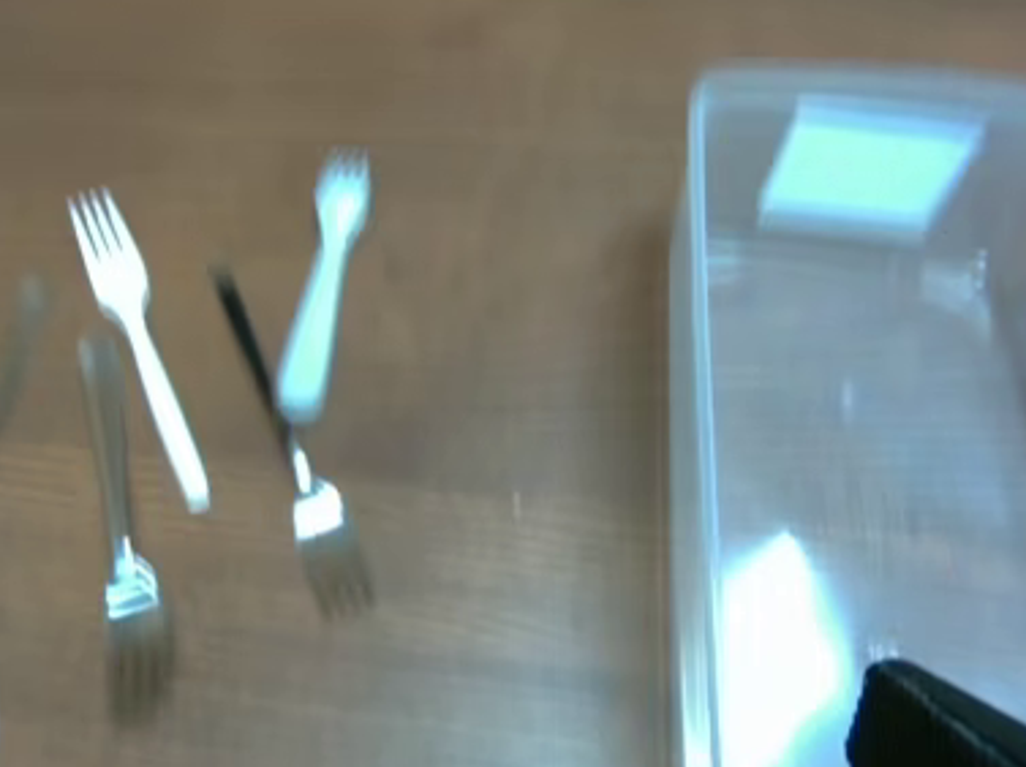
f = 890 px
Operator: Cutting a strip off one side of this photo to lose the white label at (874, 159) but keep the white plastic fork at (107, 240), which side should I cut, left or right?
Robot: right
Operator: If a detector's box slid from the white label at (874, 159) onto the white plastic fork at (107, 240) by mistake, did it slide left or right?
Robot: left
